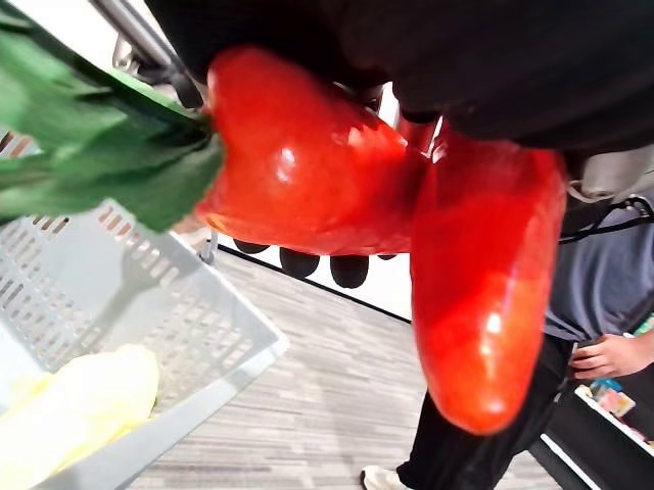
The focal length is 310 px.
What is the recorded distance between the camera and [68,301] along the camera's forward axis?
0.954 feet

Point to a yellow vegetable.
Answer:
(72, 408)

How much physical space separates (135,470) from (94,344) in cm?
19.2

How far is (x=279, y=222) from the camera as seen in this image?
0.076 meters

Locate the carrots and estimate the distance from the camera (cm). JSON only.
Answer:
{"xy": [308, 162], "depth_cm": 7.1}

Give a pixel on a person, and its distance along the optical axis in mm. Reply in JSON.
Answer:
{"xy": [602, 347], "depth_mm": 738}

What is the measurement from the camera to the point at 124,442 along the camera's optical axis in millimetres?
142

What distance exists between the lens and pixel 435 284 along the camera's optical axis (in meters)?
0.080

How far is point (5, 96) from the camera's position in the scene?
0.052 m

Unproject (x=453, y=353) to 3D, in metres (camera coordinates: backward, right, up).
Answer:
(-0.073, 0.028, -0.023)

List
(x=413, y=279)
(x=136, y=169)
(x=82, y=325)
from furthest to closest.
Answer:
(x=82, y=325) → (x=413, y=279) → (x=136, y=169)

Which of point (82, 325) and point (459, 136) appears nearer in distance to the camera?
point (459, 136)

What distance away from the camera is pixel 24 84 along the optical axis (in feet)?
0.172

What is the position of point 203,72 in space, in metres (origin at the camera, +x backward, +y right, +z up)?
(-0.077, -0.033, 0.045)

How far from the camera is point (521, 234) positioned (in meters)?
0.074

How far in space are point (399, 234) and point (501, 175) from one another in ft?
0.110

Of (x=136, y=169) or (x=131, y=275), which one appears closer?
(x=136, y=169)

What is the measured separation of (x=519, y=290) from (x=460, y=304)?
1.4cm

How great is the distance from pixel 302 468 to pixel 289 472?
0.051 meters

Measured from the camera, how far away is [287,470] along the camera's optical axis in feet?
3.046

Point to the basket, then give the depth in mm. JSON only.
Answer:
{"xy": [154, 297], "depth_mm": 283}
